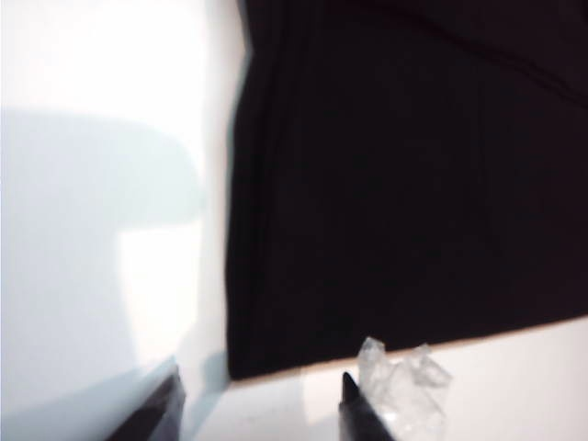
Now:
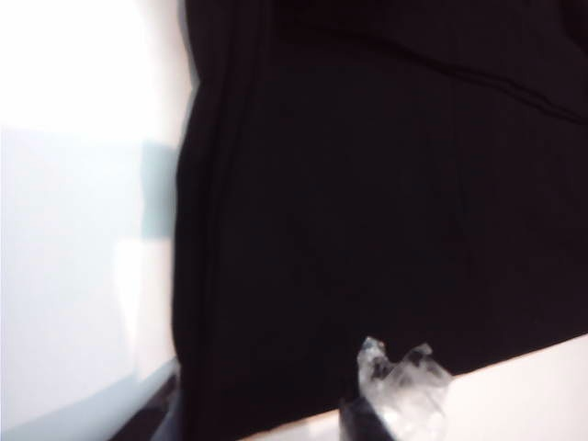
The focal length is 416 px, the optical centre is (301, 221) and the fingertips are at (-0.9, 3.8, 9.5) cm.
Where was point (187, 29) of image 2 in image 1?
[244, 1]
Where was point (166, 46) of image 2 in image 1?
[219, 8]
